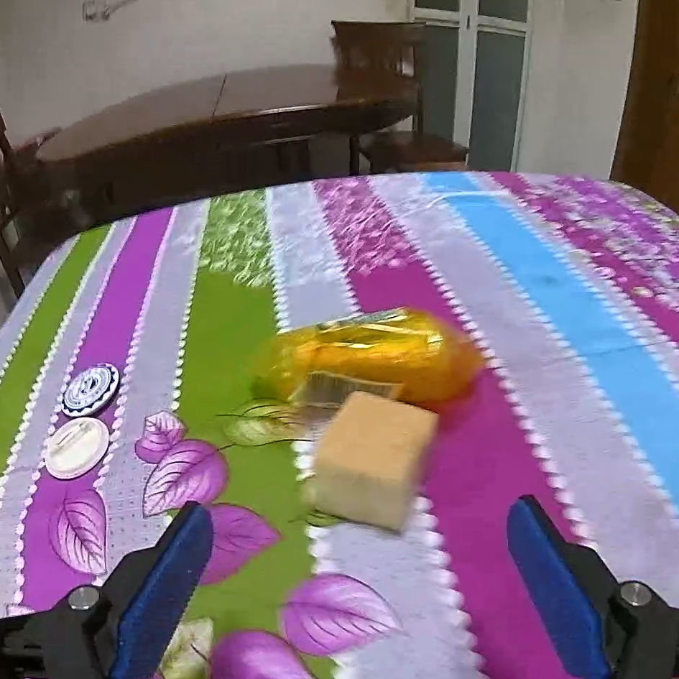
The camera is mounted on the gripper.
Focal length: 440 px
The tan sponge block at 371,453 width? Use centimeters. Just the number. 4.1
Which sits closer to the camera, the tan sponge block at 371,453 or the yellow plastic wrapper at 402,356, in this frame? tan sponge block
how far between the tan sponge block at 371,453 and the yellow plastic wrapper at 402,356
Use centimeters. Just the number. 5.3
